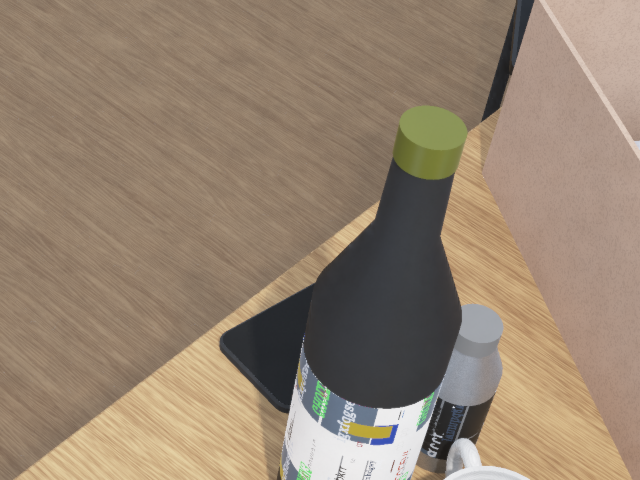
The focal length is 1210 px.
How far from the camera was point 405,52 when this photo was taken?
2707 millimetres

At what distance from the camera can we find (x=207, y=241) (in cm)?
220.7

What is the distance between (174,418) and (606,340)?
287 mm

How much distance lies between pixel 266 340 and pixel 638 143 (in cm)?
34.2

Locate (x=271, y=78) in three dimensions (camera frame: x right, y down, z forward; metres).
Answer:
(-0.103, -0.342, 2.574)

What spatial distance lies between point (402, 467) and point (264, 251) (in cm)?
156.3

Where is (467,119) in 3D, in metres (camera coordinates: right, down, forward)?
(0.312, -0.255, 2.565)

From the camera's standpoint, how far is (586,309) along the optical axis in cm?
82.4

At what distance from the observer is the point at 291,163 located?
2.390 m

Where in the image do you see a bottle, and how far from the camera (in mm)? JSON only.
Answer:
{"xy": [465, 387], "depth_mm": 707}

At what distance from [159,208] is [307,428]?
1.642 metres

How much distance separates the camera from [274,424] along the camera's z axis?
0.775m

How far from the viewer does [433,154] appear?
0.518 metres

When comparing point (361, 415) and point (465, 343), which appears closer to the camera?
point (361, 415)

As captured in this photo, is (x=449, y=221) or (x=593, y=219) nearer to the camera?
(x=593, y=219)

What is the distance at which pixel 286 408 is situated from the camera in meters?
0.777

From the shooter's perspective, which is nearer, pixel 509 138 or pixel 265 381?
pixel 265 381

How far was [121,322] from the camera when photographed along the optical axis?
80.51 inches
